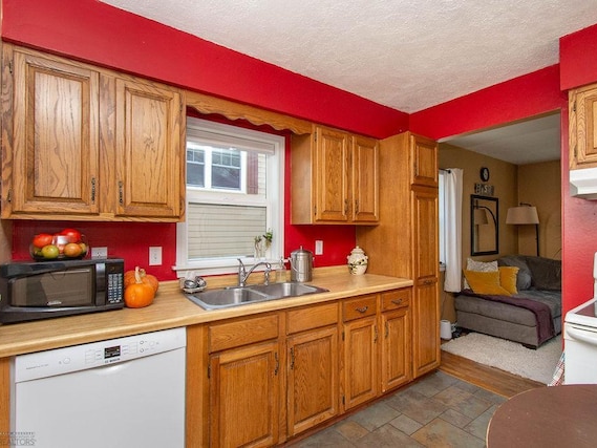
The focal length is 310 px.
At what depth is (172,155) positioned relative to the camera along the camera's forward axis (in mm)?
1864

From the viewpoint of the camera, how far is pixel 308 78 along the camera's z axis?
248 centimetres

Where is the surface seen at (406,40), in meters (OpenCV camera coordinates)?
(0.69, -1.17, 1.98)

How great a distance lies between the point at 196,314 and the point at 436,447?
66.0 inches

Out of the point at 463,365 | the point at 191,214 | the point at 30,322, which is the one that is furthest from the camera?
the point at 463,365

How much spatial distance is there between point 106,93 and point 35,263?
0.91 m

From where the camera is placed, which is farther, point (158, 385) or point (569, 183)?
point (569, 183)

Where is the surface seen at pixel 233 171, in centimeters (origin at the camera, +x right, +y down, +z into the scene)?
(-52, -42, 251)

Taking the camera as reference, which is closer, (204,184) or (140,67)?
(140,67)

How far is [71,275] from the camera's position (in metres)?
1.56

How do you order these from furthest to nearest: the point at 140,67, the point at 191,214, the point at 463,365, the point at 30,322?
the point at 463,365, the point at 191,214, the point at 140,67, the point at 30,322

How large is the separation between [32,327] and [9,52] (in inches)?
49.0

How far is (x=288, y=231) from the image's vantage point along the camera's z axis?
270 cm

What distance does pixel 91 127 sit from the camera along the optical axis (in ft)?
5.39

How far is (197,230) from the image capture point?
233cm

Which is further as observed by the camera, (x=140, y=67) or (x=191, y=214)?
(x=191, y=214)

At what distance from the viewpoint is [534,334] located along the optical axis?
3.32m

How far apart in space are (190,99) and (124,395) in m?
1.64

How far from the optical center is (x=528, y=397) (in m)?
0.97

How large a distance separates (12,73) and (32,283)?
0.96 meters

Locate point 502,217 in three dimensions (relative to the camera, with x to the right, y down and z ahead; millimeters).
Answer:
(3325, -102, 4994)

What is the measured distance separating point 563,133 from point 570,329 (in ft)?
4.43

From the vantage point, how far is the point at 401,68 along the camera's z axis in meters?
2.33
